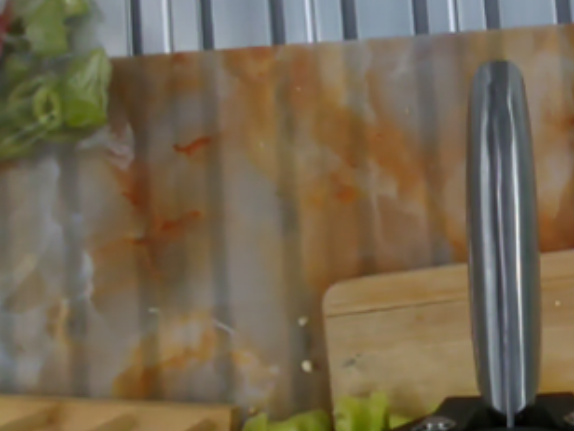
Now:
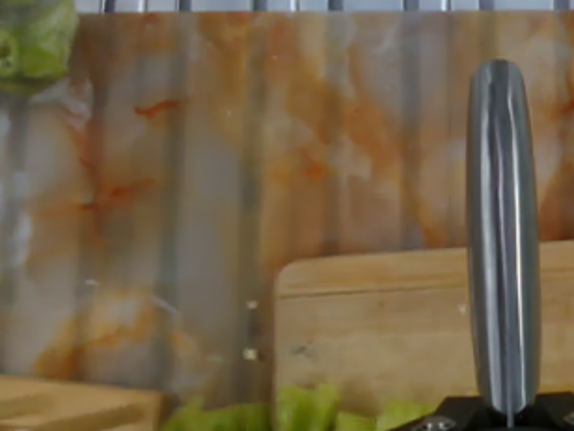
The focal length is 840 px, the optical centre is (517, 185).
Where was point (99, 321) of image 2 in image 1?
[166, 345]
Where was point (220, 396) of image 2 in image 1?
[284, 406]
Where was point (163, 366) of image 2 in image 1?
[228, 381]
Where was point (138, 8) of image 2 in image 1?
[165, 49]
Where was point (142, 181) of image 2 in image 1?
[189, 215]
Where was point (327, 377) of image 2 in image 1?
[377, 386]
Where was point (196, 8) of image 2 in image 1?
[220, 46]
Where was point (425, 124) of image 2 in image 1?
[444, 143]
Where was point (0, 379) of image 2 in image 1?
[85, 403]
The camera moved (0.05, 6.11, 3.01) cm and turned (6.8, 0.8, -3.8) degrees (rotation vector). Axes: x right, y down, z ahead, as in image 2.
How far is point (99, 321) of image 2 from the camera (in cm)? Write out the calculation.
Same point in image 1: (166, 345)
Lens distortion: small
Without the rotation = (166, 345) rotated by (-6.8, -0.8, 3.8) degrees = (128, 427)
Disparity in y = 427 − 321 = 106 px
Pixels from centre = 427 − 185 = 242 px
Depth = (focal length × move down − pixels from centre × move ahead) / disparity = (840 × 6.11 − 242 × 3.01) / 106 = (5132.4 − 728.42) / 106 = 4403.98 / 106 = 41.5 cm
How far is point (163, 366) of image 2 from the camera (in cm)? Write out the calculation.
Same point in image 1: (228, 381)
Lens distortion: small
Without the rotation = (228, 381) rotated by (-6.8, -0.8, 3.8) degrees = (188, 470)
Disparity in y = 470 − 366 = 104 px
Pixels from centre = 470 − 185 = 285 px
Depth = (focal length × move down − pixels from centre × move ahead) / disparity = (840 × 6.11 − 285 × 3.01) / 104 = (5132.4 − 857.85) / 104 = 4274.55 / 104 = 41.1 cm
